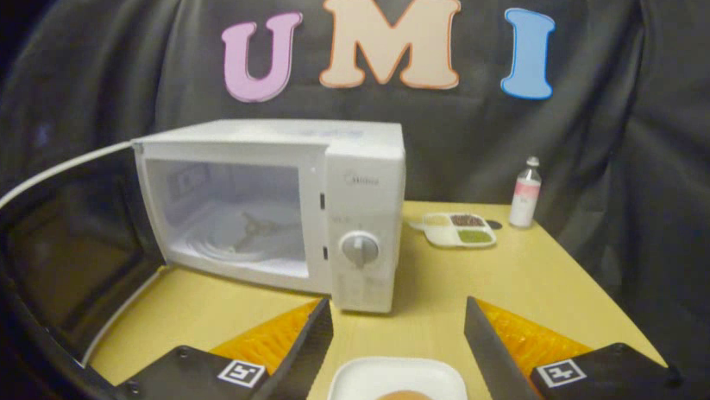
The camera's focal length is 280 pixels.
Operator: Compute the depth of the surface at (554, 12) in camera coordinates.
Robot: 0.465 m.
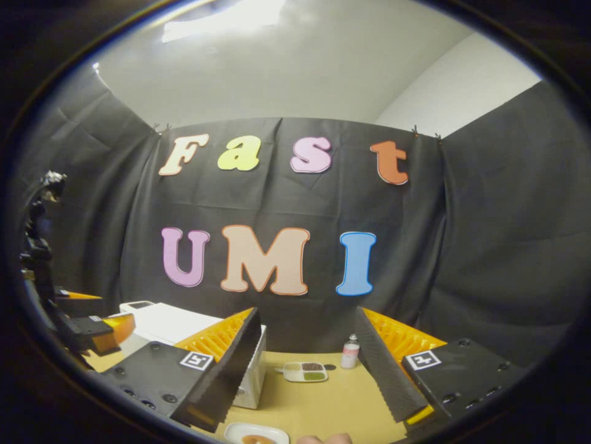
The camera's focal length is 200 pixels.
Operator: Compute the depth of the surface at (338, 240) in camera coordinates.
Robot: 0.821 m.
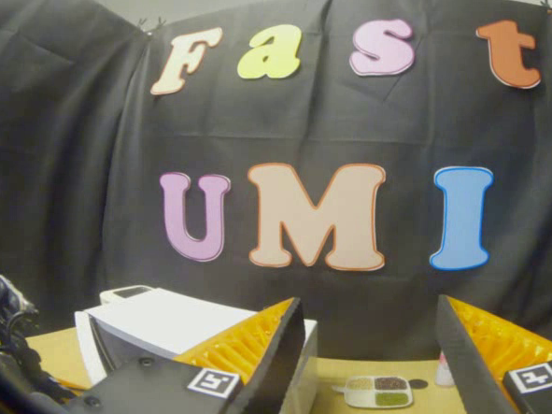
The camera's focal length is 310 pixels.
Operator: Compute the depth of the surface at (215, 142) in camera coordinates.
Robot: 0.914 m.
